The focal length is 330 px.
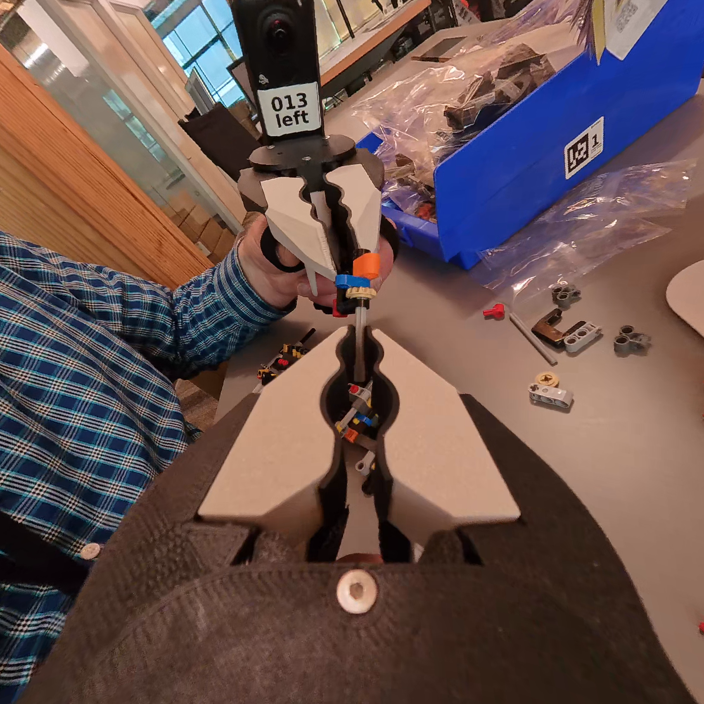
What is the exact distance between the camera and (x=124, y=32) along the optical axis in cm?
380.0

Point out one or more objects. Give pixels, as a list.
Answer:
- partly built assembly (282, 358)

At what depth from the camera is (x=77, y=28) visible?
3.123 m

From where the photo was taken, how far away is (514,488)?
0.067 m

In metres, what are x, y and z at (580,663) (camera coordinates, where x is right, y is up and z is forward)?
(0.029, -0.040, 0.041)

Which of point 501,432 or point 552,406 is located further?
point 552,406

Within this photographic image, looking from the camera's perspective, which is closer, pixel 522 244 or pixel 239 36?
pixel 239 36

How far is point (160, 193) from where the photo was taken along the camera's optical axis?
3710mm

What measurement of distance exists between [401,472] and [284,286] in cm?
25.3

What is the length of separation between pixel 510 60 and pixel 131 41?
5.434 meters

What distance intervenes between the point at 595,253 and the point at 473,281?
0.298 feet

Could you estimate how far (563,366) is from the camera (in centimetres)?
20.6

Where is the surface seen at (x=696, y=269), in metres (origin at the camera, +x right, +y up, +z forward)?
(0.209, 0.049, 0.197)

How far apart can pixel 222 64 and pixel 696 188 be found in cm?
681.4

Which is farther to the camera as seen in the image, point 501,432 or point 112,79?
point 112,79

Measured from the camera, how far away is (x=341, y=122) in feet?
3.884

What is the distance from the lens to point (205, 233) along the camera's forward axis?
3.863 metres

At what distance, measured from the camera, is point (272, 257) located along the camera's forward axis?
222 mm
